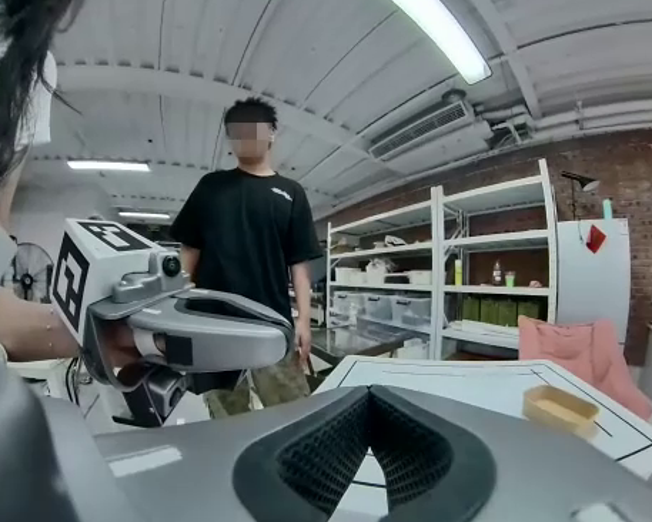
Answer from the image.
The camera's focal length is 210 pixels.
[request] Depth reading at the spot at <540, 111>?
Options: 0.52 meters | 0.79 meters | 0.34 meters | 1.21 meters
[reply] 1.21 meters
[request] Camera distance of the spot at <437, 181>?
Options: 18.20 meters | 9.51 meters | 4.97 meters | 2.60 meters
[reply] 2.60 meters
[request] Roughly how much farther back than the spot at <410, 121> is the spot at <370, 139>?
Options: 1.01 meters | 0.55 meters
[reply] 0.55 meters
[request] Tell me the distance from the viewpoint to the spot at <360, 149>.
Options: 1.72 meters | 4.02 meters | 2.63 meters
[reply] 2.63 meters
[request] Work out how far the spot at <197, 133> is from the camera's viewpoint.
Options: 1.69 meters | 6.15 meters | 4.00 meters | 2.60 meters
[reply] 2.60 meters
